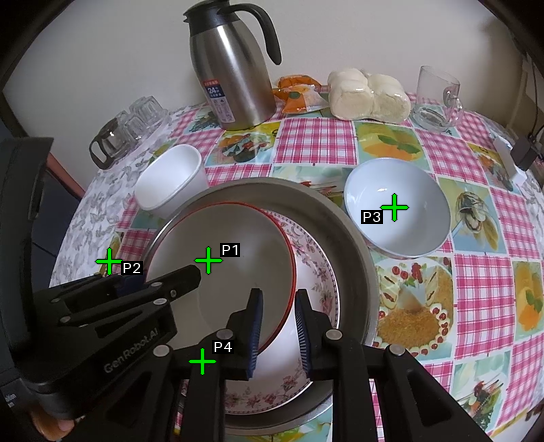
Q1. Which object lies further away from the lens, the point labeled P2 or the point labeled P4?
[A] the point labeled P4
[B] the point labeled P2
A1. B

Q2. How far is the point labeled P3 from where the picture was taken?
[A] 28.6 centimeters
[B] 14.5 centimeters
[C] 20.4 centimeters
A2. C

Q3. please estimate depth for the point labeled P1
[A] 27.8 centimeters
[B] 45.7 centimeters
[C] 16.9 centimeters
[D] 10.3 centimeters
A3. C

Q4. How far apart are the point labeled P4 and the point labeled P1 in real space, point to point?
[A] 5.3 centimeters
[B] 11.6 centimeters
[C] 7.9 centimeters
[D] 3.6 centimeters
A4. B

